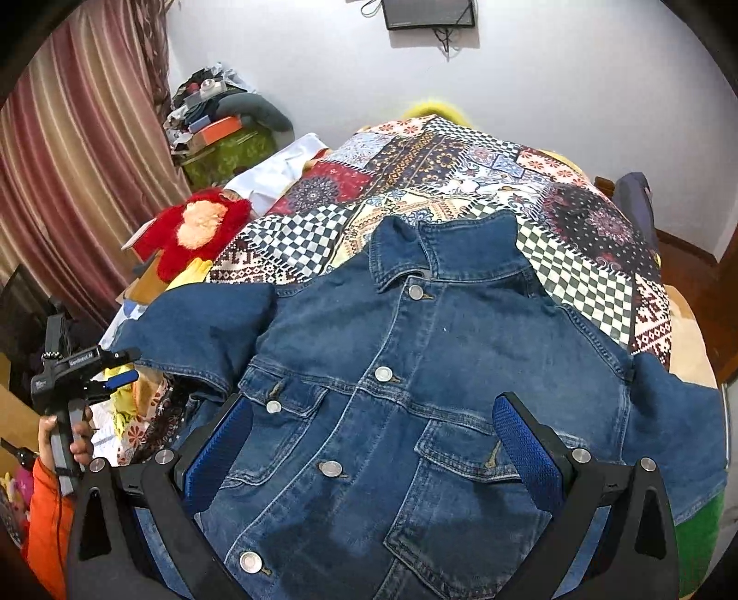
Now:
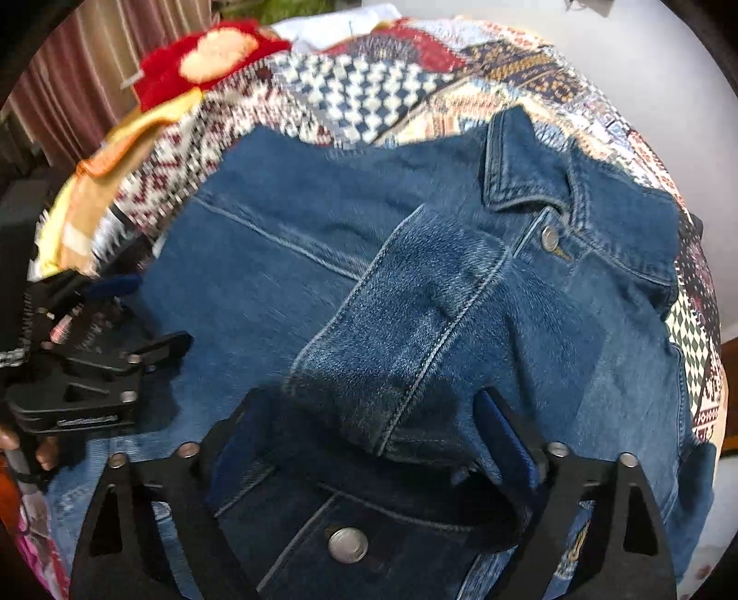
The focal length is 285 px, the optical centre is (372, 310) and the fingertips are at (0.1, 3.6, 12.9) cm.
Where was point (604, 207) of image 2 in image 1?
[450, 253]
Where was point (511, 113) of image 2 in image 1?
[381, 226]
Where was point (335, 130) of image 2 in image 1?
[295, 272]
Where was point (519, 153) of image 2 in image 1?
[387, 251]
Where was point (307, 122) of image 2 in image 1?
[278, 271]
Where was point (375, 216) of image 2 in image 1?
[312, 328]
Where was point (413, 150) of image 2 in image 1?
[336, 274]
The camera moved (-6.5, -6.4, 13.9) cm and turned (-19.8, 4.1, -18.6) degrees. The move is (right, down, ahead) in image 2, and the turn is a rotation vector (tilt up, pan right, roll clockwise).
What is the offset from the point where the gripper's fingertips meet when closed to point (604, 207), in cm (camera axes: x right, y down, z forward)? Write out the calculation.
Match in image 1: (450, 253)
Lens distortion: too large to triangulate
Depth ~ 13.9 cm
Right of the camera ~ 16.2 cm
Down from the camera ~ -7.2 cm
Offset = (right, down, depth) - fingertips = (16.2, -7.2, 13.9) - (0.1, 3.6, 12.9) = (16.1, -10.8, 1.0) cm
Between the fingers? no
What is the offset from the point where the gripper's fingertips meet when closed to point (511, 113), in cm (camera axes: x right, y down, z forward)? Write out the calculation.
Match in image 1: (381, 226)
Lens distortion: too large to triangulate
Depth ~ 15.8 cm
Right of the camera ~ 10.6 cm
Down from the camera ~ -15.0 cm
Offset = (right, down, depth) - fingertips = (10.6, -15.0, 15.8) - (0.1, 3.6, 12.9) = (10.5, -18.6, 2.9) cm
Between the fingers? no
